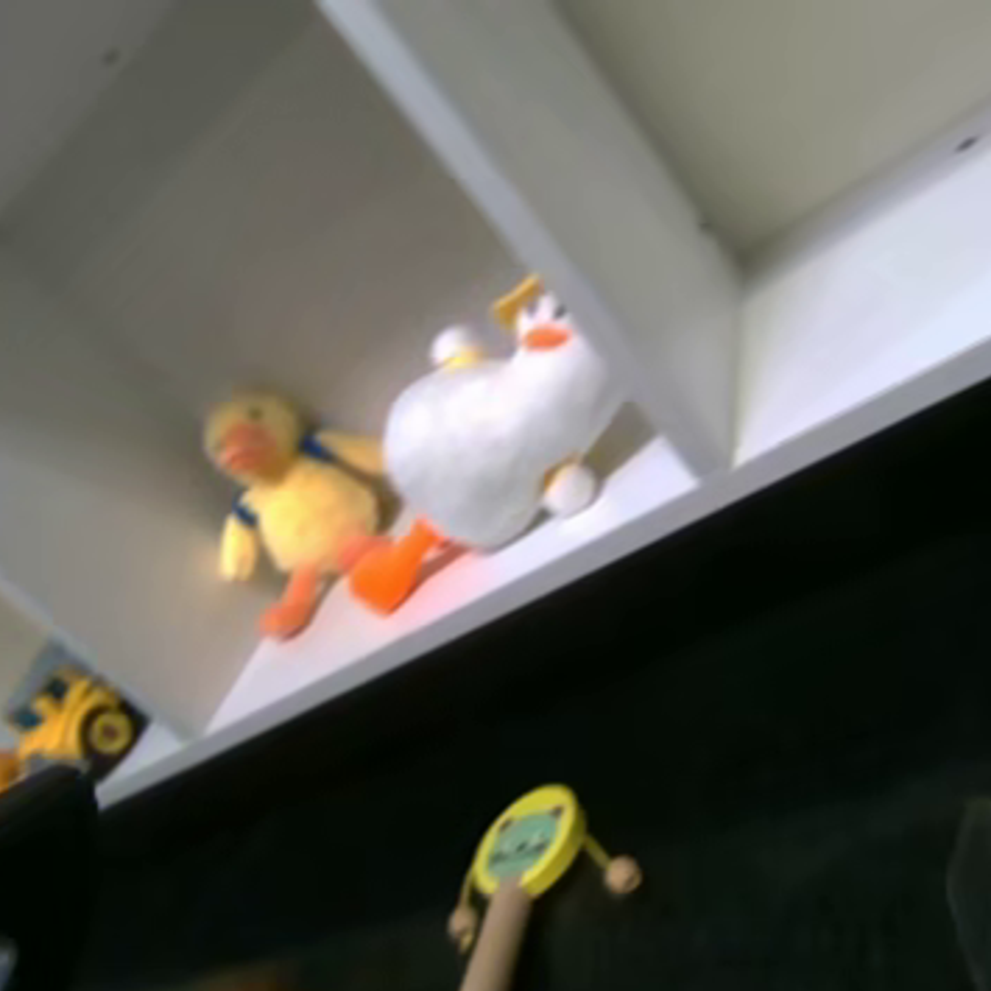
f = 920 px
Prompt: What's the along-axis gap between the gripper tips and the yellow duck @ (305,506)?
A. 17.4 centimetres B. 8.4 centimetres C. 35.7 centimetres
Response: C. 35.7 centimetres

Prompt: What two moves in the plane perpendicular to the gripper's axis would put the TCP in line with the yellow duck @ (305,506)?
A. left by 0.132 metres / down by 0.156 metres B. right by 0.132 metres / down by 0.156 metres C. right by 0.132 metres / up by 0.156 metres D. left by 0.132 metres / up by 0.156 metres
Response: A. left by 0.132 metres / down by 0.156 metres

